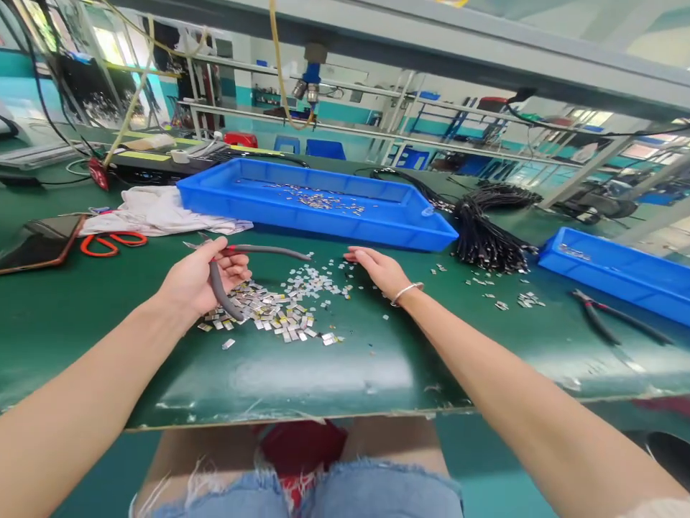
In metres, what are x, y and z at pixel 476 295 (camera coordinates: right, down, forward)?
(0.237, 0.088, 0.435)

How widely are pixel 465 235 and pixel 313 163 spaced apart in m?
0.734

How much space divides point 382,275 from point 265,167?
58.4 cm

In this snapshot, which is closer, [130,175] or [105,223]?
[105,223]

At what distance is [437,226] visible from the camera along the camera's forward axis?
538 millimetres

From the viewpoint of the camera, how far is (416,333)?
0.331 metres

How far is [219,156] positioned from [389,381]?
1.003 meters

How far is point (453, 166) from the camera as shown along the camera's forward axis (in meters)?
4.233

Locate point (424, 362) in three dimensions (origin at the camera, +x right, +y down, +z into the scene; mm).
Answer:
(100, 175, 299)

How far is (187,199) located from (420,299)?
45.1cm

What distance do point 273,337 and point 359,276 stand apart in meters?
0.197

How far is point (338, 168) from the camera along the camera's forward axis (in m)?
0.974

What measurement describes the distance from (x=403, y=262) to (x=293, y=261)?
0.229 metres

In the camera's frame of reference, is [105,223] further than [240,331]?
Yes

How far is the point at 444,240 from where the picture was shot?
0.499 metres

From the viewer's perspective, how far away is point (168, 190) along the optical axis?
1.326ft

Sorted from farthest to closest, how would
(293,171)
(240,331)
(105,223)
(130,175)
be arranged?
1. (293,171)
2. (130,175)
3. (105,223)
4. (240,331)

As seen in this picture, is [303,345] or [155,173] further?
[155,173]

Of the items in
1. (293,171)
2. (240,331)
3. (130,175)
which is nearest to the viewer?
(240,331)

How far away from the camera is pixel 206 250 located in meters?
0.247

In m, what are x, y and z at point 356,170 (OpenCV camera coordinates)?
(0.046, -0.512, 0.988)

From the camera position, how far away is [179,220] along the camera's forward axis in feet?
1.274

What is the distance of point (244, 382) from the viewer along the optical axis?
227 mm
